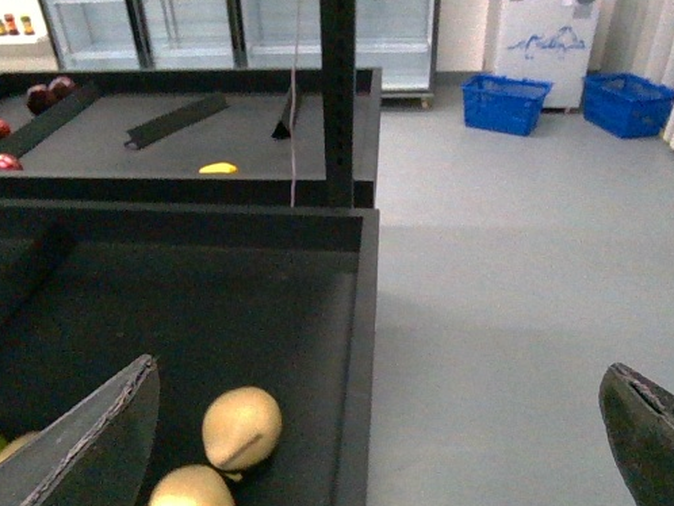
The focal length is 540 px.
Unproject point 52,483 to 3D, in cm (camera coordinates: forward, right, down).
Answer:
(6.8, -3.7, 3.0)

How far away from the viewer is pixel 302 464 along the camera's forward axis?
554 mm

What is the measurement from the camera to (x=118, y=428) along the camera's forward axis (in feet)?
0.268

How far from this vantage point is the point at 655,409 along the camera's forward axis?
0.275ft

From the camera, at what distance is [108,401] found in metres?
0.082

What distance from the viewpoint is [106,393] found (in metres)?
0.085

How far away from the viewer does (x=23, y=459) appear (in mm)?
71

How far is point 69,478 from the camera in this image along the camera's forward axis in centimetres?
7.1

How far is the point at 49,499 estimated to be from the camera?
6.7 centimetres

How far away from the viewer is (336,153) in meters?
0.876

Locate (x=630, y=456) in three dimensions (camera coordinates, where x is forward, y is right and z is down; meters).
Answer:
(0.090, 0.050, 0.034)

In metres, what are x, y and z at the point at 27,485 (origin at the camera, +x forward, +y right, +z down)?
(0.067, -0.039, 0.029)
